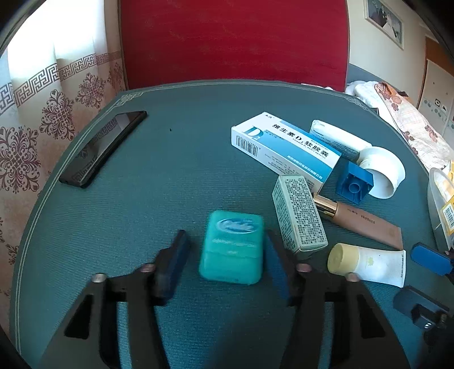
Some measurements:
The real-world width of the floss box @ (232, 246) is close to 3.8 centimeters.
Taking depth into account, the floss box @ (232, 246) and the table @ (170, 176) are 9.8 centimeters apart.
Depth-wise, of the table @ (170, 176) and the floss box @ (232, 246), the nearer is the floss box.
